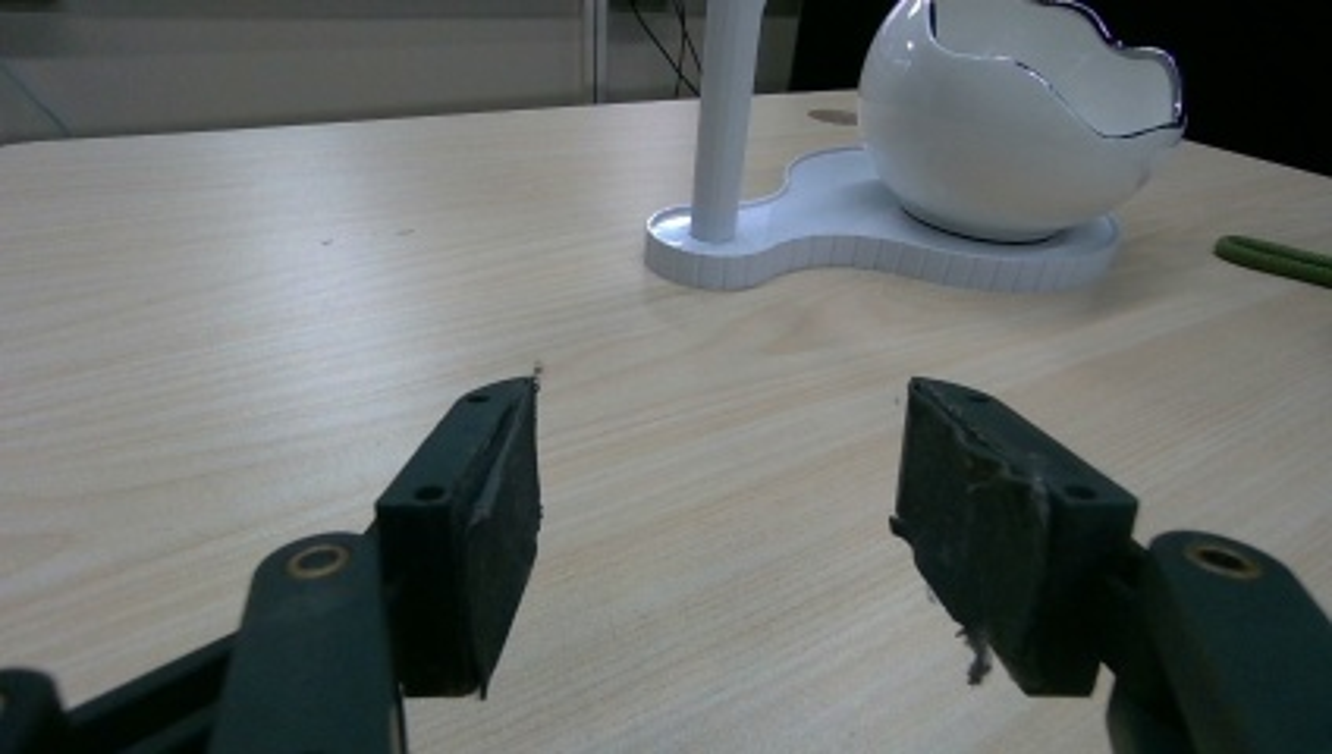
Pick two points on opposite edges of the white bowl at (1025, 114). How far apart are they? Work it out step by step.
Real span ≈ 13.0 cm
Opposite edges: (862, 120), (1182, 120)
Span in the image = 1182 - 862 = 320 px
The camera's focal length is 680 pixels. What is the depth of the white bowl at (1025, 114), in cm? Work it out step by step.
Depth = focal length * real span / span in the image = 680 * 13.0 / 320 = 27.6 cm
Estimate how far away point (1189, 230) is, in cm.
38.0
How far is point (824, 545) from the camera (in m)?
0.17
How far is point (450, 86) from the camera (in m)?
1.50
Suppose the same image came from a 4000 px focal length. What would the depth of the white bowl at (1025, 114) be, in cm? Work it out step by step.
Depth = focal length * real span / span in the image = 4000 * 13.0 / 320 = 162.5 cm
